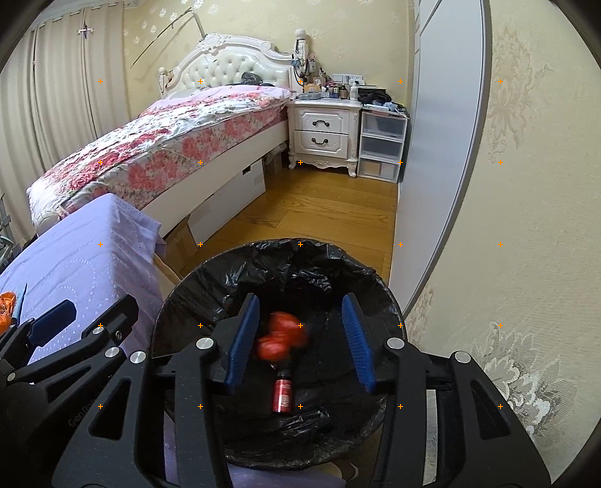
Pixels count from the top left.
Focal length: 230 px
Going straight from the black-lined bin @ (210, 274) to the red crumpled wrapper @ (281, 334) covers 12.4 centimetres.
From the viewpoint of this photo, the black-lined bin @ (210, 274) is 28.1 centimetres away.
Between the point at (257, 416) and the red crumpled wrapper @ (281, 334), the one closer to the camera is the point at (257, 416).
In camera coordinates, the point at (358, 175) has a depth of 167.7 centimetres.
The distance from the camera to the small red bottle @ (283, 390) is 25.3 centimetres.
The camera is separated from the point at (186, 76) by 181.9 centimetres.
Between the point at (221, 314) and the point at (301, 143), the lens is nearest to the point at (221, 314).
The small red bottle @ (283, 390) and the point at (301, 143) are 164.8 centimetres apart.
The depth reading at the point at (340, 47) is 137.4 centimetres.
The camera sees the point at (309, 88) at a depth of 156.6 centimetres.
